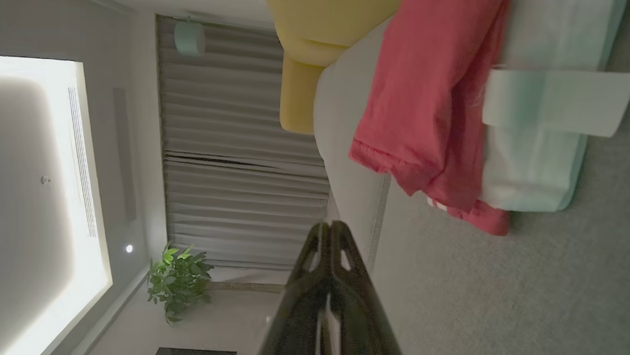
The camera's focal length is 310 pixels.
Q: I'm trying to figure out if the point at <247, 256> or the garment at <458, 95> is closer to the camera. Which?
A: The garment at <458, 95>
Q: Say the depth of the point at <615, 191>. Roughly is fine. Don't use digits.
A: One hundred fourteen millimetres
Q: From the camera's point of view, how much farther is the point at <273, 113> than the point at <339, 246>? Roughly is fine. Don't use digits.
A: Three thousand six hundred thirty-one millimetres
